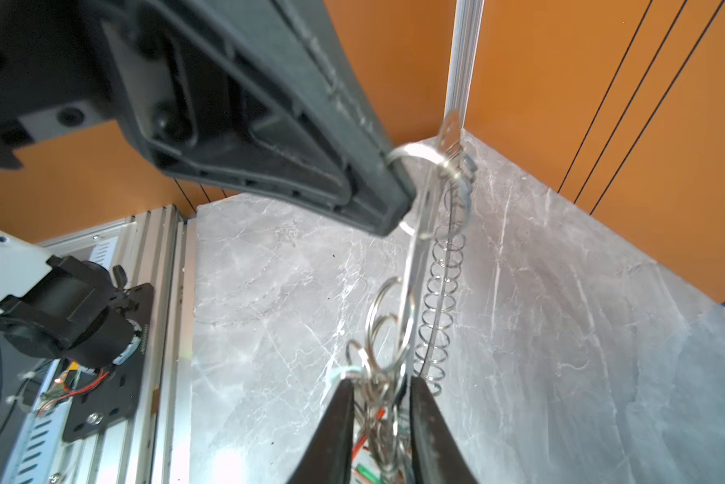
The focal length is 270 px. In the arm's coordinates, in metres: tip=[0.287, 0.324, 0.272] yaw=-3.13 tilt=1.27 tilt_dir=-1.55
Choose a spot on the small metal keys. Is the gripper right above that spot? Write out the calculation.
Small metal keys: at (376, 425)
Spot straight below the gripper: (377, 390)
Gap right in the picture ≈ 0.000 m
Gap up in the picture ≈ -0.011 m
Picture right, in the arm's axes = (cos(yaw), sin(yaw)) = (cos(-3.13), sin(-3.13)) = (-1.000, -0.012)
Picture up, in the arm's axes = (-sin(yaw), cos(yaw)) = (0.012, -1.000)
Move = gap right × picture right + gap up × picture up = 0.000 × (-1.000, -0.012) + (-0.011) × (0.012, -1.000) = (0.000, 0.011) m
New position = tip + move = (0.287, 0.324) + (0.000, 0.011) = (0.287, 0.335) m
Distance to move = √(0.000² + 0.011²) = 0.011 m
Lined up (within 0.02 m)? 0.011 < 0.02, so yes
